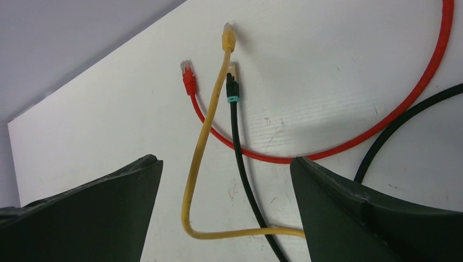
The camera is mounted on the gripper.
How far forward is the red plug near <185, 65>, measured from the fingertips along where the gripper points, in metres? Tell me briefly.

0.167 m more.

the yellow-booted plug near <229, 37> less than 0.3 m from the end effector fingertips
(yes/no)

Yes.

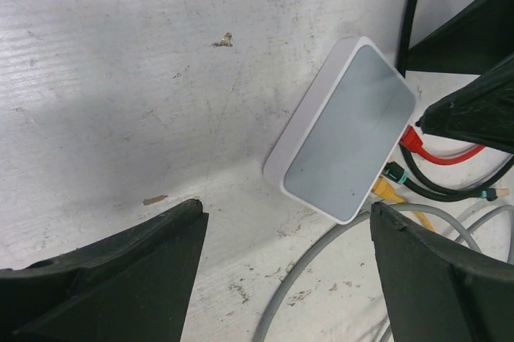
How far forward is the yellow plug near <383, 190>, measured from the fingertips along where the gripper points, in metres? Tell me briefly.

0.069 m more.

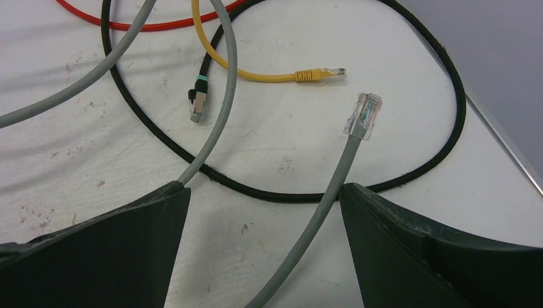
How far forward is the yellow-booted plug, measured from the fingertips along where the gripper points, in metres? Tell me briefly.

0.125 m more.

